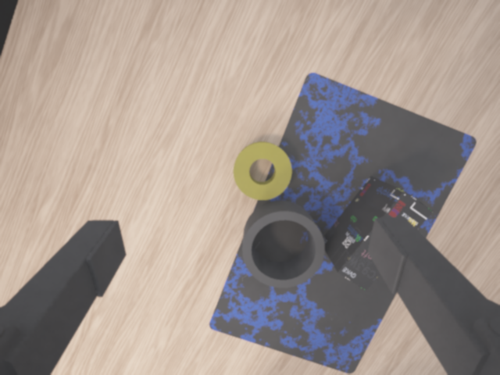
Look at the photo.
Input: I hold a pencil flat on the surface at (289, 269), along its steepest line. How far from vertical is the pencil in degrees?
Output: around 0 degrees
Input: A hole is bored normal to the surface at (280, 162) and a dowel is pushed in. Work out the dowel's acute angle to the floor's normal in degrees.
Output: around 0 degrees
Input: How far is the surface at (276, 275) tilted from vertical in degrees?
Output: around 1 degree
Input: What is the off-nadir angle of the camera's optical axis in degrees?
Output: around 12 degrees
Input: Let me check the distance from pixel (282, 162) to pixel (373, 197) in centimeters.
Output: around 11.2 cm
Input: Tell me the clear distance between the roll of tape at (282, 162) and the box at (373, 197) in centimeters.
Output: around 8.4 cm
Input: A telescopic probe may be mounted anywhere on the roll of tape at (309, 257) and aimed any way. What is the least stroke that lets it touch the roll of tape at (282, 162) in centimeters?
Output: around 0.9 cm
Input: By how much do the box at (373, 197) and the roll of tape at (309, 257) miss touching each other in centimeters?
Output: around 0.6 cm
